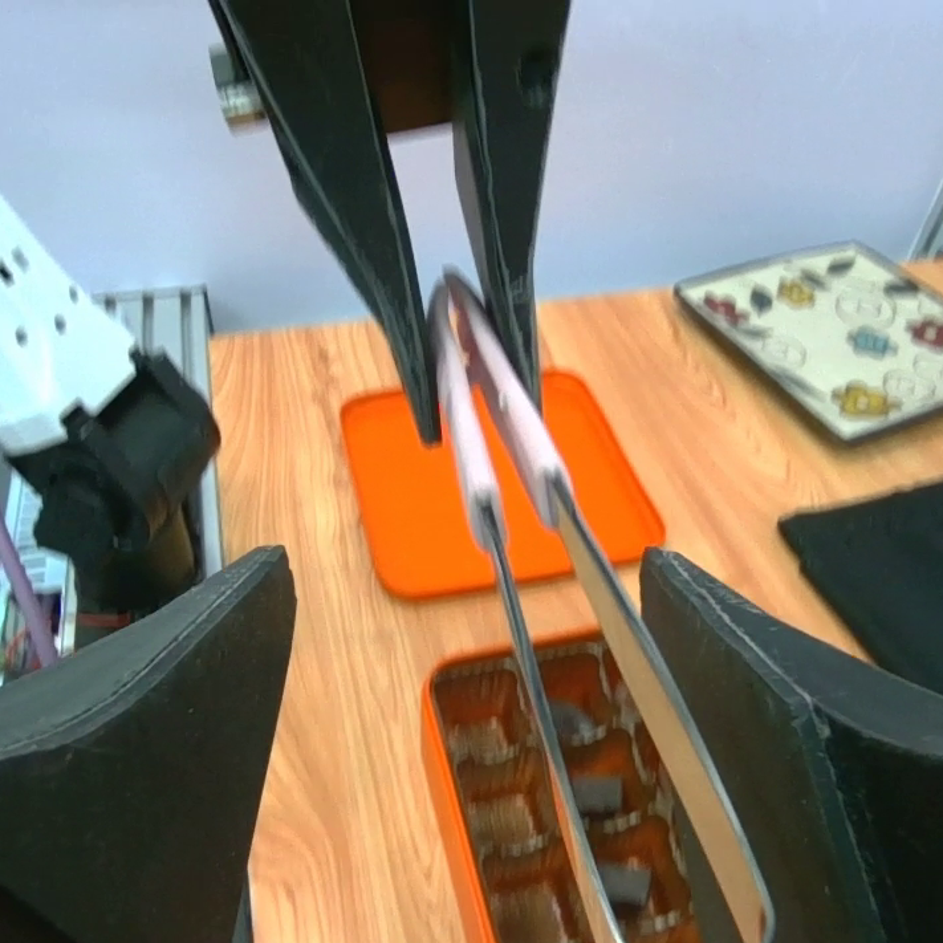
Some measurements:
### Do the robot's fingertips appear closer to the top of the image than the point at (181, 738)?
yes

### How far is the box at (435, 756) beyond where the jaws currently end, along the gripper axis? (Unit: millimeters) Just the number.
63

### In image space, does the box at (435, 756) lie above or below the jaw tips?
below

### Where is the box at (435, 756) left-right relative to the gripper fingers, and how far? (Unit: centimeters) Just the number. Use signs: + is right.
-1.4

